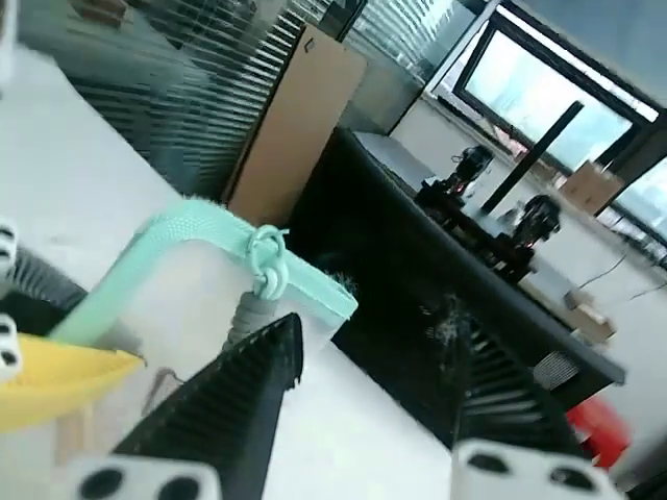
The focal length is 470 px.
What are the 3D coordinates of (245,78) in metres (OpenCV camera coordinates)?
(-0.230, -0.408, 1.117)

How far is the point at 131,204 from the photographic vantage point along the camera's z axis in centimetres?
56.0

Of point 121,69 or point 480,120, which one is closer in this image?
point 121,69

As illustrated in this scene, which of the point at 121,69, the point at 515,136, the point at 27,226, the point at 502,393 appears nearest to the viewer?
the point at 502,393

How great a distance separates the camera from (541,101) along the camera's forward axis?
73.49 inches

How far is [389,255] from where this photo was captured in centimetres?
65.1

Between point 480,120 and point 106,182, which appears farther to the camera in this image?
point 480,120

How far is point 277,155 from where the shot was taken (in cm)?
129.6

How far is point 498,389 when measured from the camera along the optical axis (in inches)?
3.98

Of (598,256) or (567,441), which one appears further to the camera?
(598,256)

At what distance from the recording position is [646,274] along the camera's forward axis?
2.049m

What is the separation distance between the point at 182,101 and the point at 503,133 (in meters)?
1.382

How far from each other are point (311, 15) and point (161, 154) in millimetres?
485

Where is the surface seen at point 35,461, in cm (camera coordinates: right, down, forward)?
(-19.0, 13.1, 29.0)

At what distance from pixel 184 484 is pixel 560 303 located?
1.675 m

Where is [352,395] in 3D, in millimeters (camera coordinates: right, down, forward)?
(12, 167, 539)

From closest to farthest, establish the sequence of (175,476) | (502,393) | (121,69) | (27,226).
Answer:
(175,476), (502,393), (27,226), (121,69)

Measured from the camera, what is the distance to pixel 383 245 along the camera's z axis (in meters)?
0.655

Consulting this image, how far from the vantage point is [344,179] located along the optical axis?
0.673 metres

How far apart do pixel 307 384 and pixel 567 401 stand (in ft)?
1.017

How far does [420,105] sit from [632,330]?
4.534ft

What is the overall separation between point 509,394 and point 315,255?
66.0cm

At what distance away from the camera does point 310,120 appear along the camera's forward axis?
1.300 m
